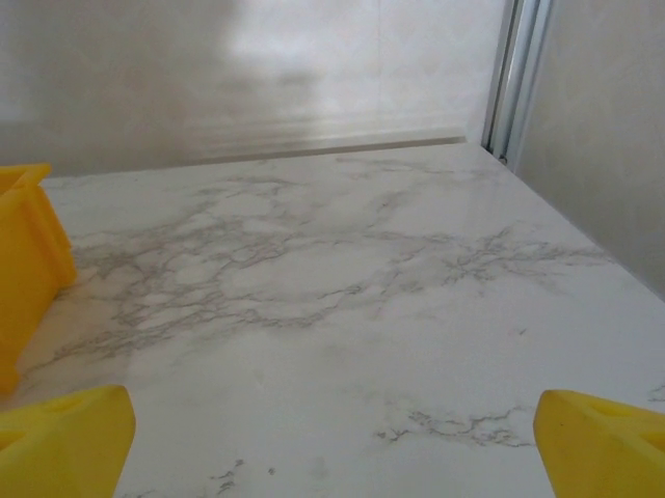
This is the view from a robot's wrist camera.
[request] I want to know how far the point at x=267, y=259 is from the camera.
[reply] 30.8 cm
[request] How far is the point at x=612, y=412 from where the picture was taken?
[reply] 7.7 cm
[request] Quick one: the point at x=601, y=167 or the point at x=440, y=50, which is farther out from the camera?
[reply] The point at x=440, y=50
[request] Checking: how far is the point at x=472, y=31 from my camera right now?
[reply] 44.2 cm
